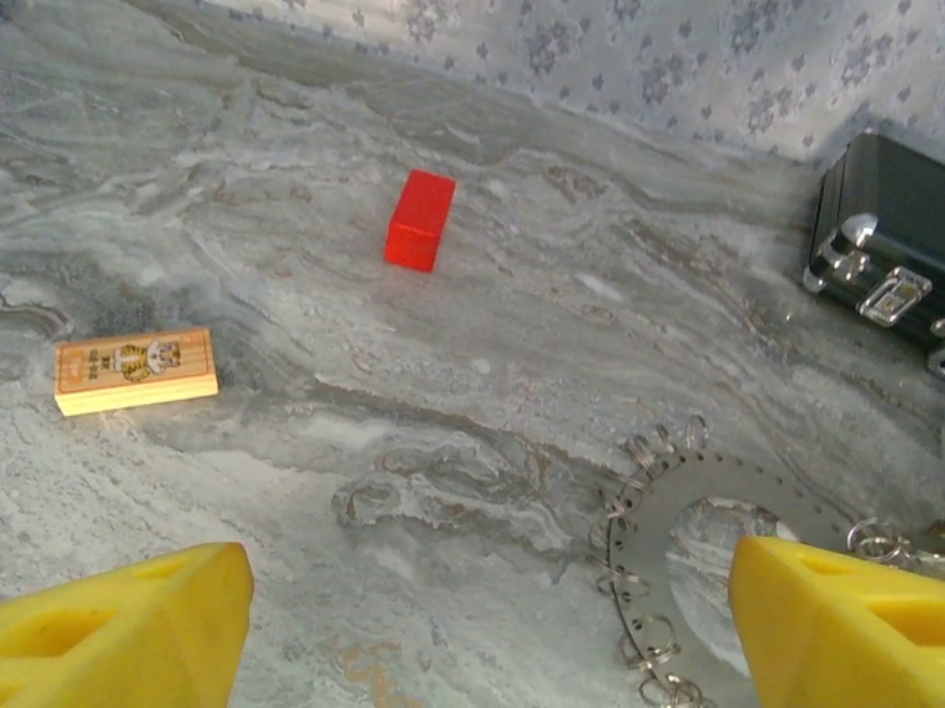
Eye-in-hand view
alignment offset from the gripper axis to the red block - Left by 38mm / up by 1mm
sideways alignment to the black case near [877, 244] - Right by 259mm
viewer distance to the black case - 380mm
tool tip to the red block along axis - 269mm
